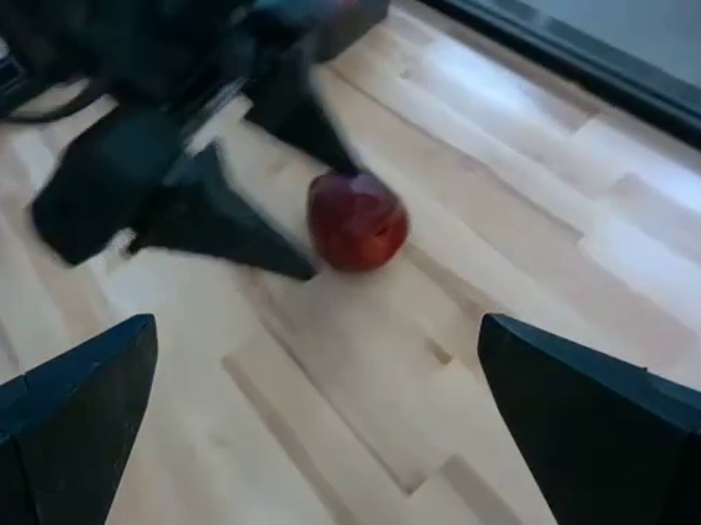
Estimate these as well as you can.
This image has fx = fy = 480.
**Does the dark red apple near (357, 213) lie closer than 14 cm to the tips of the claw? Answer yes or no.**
no

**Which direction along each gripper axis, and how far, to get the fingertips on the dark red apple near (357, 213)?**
right: 4.0 cm / down: 3.0 cm / forward: 22.9 cm

